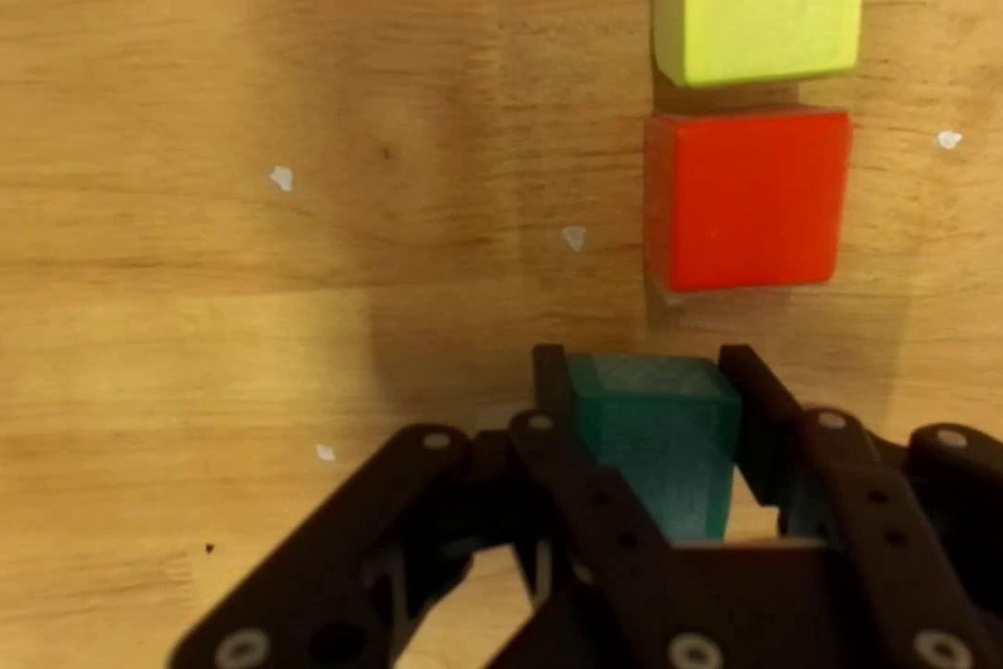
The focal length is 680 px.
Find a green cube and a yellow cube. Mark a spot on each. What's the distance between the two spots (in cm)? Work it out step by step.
Green cube: pixel (661, 455), depth ≈ 15.1 cm
Yellow cube: pixel (769, 42), depth ≈ 13.5 cm
Gap across the image ≈ 8.7 cm
Depth gap = 15.1 - 13.5 = 1.6 cm
Distance = sqrt(gap across the image^2 + depth gap^2) = sqrt(8.7^2 + 1.6^2) = 8.8 cm
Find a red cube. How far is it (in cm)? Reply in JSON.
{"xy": [760, 199], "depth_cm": 14.5}
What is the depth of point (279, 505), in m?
0.199
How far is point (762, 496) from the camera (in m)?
0.141
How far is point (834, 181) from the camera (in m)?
0.144
